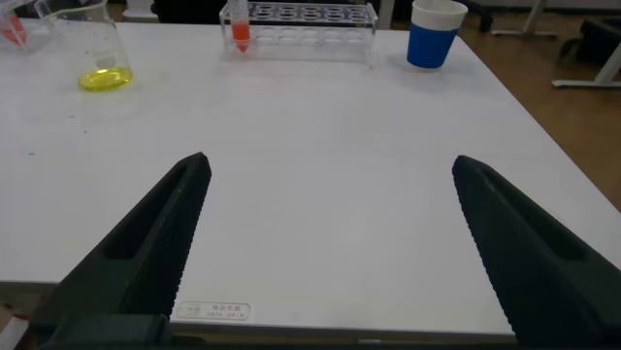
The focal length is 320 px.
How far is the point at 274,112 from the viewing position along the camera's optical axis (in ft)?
1.342

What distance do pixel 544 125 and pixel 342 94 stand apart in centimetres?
174.7

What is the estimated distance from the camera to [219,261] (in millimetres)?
251

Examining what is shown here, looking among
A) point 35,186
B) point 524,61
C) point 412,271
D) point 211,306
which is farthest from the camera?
point 524,61

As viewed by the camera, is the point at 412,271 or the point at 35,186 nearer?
the point at 412,271

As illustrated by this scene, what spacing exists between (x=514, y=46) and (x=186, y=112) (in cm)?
290.5

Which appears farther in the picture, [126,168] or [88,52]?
[88,52]

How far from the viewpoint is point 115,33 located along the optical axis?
42.1 centimetres

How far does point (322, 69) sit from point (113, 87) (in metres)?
0.307

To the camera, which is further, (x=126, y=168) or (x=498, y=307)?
(x=126, y=168)

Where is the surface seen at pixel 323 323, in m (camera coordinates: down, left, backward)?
(0.100, -0.011, -0.218)

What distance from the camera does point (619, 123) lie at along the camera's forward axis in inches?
67.17

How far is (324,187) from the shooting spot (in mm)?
314

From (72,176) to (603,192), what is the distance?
1.811 meters

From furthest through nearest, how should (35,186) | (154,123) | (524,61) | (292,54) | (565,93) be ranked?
(524,61), (565,93), (292,54), (154,123), (35,186)

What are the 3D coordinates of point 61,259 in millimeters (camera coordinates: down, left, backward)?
(64, 197, -249)

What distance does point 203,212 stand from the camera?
286mm

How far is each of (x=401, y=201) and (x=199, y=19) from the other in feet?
3.578

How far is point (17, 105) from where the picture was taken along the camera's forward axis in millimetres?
407

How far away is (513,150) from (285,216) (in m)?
0.278

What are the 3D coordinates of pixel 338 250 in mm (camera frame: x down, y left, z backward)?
(59, -25, -261)

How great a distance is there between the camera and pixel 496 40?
255.1cm

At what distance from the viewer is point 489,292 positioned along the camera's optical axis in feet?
0.780
